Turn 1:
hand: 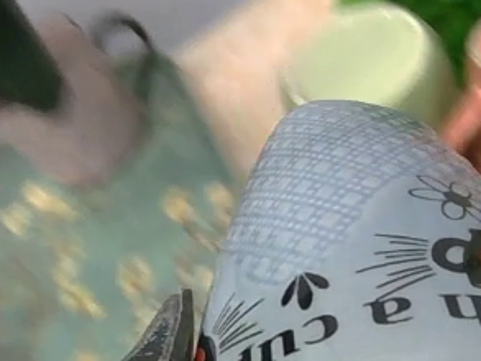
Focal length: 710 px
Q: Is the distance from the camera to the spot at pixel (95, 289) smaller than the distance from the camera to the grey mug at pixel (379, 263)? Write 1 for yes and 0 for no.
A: 0
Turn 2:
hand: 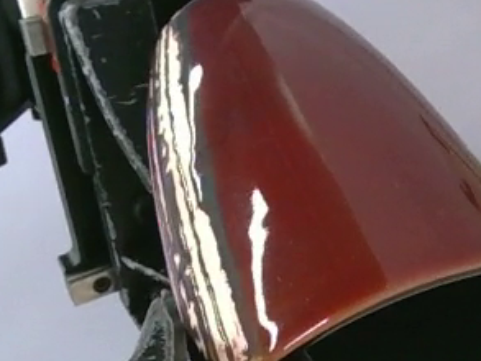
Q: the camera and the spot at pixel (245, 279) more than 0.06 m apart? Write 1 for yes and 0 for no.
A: 1
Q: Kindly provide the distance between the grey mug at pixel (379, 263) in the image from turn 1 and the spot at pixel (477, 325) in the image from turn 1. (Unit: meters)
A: 0.017
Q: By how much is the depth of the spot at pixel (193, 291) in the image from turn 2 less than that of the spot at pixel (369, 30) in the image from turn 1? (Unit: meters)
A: 0.237
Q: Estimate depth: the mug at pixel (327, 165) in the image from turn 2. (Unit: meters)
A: 0.117
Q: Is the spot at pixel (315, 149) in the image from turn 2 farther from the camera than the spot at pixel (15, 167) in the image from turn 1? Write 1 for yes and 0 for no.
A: 0
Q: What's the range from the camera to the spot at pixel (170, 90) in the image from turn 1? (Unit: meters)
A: 0.527
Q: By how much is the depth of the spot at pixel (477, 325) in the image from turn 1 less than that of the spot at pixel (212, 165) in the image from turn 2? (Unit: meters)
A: 0.039
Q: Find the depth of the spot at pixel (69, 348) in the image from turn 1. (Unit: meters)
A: 0.427
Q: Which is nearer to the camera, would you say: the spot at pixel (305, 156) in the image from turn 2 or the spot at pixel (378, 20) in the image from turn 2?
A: spot at pixel (305, 156) in the image from turn 2
